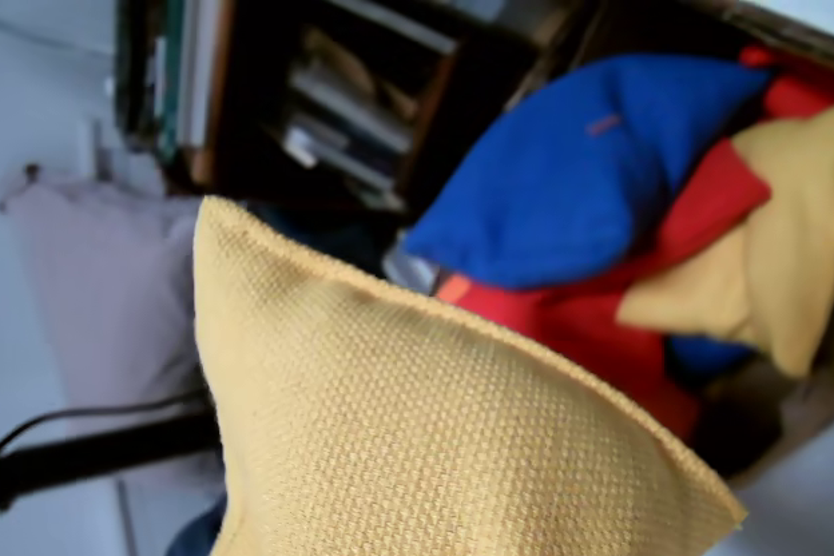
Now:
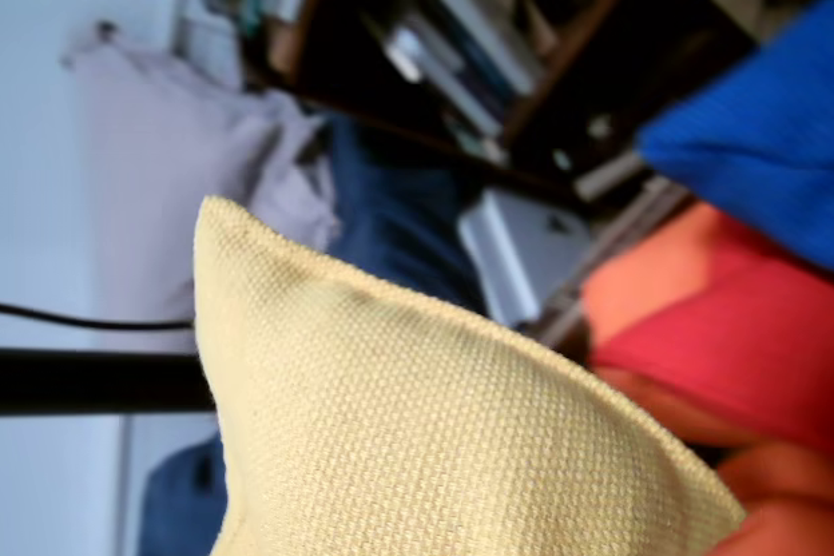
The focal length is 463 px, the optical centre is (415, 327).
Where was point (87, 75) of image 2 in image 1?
[23, 215]
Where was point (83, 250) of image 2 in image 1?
[50, 370]
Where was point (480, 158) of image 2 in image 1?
[384, 209]
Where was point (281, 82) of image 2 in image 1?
[204, 191]
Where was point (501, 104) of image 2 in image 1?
[389, 163]
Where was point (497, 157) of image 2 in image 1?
[397, 204]
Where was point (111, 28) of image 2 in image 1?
[37, 169]
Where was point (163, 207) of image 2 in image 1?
[119, 313]
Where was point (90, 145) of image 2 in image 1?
[39, 274]
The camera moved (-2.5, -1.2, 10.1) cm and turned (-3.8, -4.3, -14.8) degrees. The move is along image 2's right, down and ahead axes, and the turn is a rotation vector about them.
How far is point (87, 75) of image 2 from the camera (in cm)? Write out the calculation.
Match in image 1: (23, 215)
Lens distortion: small
Without the rotation = (23, 215) rotated by (3.8, 4.3, 14.8) degrees = (113, 100)
Disparity in x = 113 - 87 = 26 px
Pixels from centre = 113 - 415 = -302 px
Depth = (focal length * move right - pixels from centre * move ahead) / disparity = (463 * (-2.5) - (-302) * 10.1) / 26 = (-1157.5 - (-3050.2)) / 26 = 1892.7 / 26 = 72.8 cm
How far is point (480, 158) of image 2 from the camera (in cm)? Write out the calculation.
Match in image 1: (384, 209)
Lens distortion: small
Without the rotation = (384, 209) rotated by (3.8, 4.3, 14.8) degrees = (454, 176)
Disparity in x = 454 - 480 = -26 px
Pixels from centre = 454 - 415 = 39 px
Depth = (focal length * move right - pixels from centre * move ahead) / disparity = (463 * (-2.5) - 39 * 10.1) / (-26) = (-1157.5 - 393.9) / (-26) = -1551.4 / (-26) = 59.7 cm
